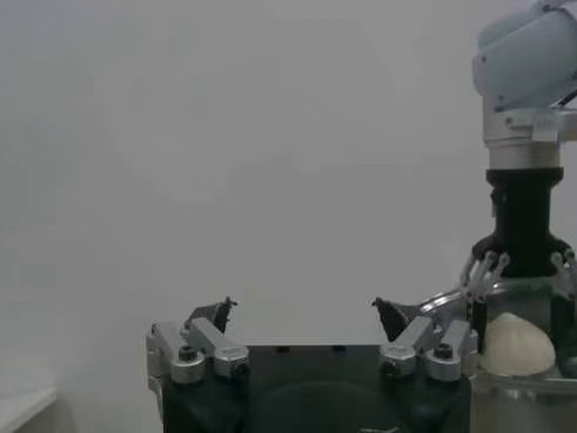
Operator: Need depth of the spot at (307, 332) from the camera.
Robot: 669 millimeters
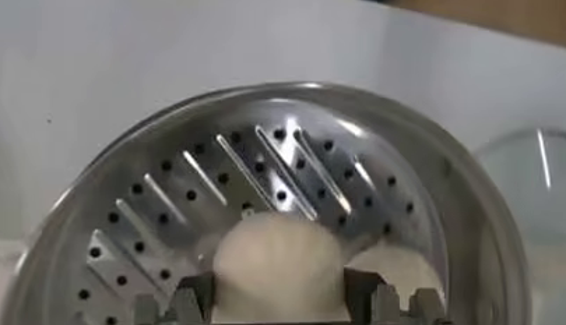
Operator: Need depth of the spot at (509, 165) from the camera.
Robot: 527 millimeters
